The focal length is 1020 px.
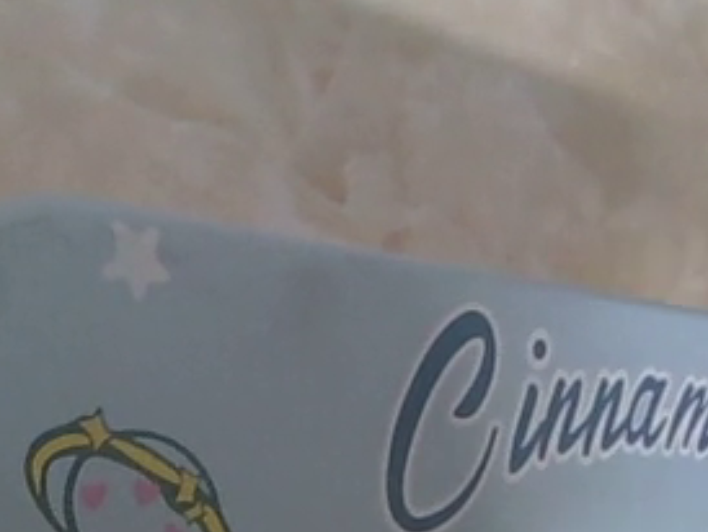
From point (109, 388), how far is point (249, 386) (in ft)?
0.04

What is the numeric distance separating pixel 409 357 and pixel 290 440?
0.053ft

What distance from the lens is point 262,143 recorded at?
0.599ft

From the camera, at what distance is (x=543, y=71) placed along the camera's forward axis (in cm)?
23.5

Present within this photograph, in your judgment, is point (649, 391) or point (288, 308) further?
point (649, 391)

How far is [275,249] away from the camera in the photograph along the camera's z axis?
0.292 ft

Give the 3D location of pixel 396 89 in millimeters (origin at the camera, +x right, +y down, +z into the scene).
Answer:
(8, -34, 205)

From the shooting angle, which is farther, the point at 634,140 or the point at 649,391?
the point at 634,140

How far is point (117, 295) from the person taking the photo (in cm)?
7.9

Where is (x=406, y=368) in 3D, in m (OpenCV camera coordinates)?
(0.005, 0.010, 0.099)

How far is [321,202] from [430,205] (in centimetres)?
2.9

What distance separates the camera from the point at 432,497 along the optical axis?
102mm

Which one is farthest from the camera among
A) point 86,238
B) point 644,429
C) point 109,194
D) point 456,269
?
point 109,194

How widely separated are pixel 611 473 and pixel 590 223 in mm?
132

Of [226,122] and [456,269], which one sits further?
[226,122]

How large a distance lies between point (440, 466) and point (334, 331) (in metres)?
0.02

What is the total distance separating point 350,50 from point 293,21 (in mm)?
14

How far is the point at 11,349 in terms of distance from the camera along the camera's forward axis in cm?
7.3

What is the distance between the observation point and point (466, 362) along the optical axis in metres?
0.10

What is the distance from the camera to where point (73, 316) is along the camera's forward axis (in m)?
0.08

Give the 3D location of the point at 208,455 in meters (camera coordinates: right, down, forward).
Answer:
(-0.012, 0.016, 0.084)

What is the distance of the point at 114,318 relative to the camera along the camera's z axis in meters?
0.08

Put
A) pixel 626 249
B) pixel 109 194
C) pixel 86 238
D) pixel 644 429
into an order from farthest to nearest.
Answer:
pixel 626 249
pixel 109 194
pixel 644 429
pixel 86 238
